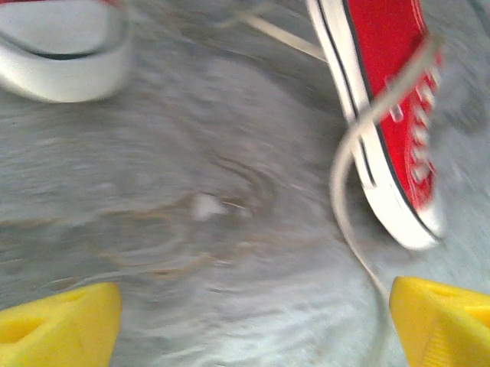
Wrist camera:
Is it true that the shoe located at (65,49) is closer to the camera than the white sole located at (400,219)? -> yes
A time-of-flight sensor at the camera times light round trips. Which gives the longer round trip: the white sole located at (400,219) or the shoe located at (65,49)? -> the white sole
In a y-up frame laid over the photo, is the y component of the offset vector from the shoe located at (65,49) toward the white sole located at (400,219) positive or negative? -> negative
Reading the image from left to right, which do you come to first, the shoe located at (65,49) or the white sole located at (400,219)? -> the shoe
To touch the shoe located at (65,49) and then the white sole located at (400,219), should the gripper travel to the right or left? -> right
